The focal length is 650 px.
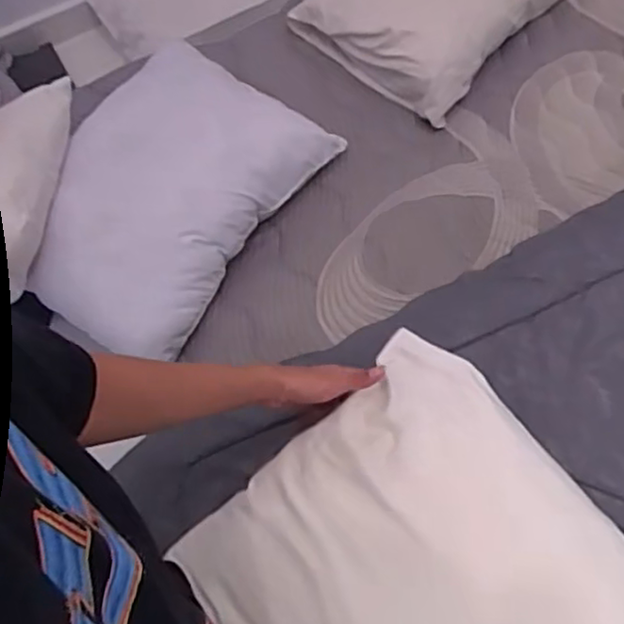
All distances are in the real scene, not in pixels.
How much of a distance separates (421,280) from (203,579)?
28.37 inches

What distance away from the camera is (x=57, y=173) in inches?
41.63

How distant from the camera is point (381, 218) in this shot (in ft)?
4.12

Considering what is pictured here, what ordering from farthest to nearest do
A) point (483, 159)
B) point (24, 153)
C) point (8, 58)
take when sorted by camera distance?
point (8, 58) > point (483, 159) > point (24, 153)

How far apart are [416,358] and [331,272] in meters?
0.52

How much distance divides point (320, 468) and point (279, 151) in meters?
0.69

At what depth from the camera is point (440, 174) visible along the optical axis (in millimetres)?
1305

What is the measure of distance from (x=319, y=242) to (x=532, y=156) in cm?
46.2

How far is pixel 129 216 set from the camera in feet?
3.56

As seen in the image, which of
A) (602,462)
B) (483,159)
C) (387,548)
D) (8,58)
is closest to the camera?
(387,548)

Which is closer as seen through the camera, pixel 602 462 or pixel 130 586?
pixel 130 586

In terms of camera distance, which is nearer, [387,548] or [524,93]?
[387,548]

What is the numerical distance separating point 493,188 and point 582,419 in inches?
24.14

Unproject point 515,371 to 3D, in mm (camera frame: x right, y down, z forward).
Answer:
(255, 75, 822)

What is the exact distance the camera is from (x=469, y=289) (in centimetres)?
90.5

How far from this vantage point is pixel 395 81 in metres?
1.28

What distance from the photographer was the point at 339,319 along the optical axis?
1.18m

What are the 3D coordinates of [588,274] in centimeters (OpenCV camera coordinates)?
(36.8, -5.0, 87.1)

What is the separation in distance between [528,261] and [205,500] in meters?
0.54

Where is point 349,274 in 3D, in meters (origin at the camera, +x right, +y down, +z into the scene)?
(0.069, -0.069, 1.215)

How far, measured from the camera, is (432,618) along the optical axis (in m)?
0.59

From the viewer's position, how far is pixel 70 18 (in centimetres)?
152.4

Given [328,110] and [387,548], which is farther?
[328,110]
